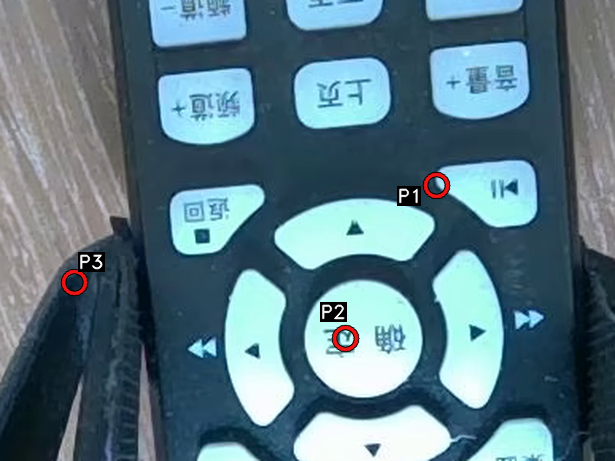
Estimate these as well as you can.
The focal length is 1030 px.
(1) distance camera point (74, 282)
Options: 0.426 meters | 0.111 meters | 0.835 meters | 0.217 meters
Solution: 0.111 meters
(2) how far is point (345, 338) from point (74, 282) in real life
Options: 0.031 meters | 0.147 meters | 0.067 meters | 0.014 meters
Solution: 0.031 meters
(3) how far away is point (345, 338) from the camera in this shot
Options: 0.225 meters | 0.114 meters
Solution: 0.114 meters
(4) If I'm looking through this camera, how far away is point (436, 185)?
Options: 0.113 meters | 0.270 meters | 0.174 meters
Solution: 0.113 meters
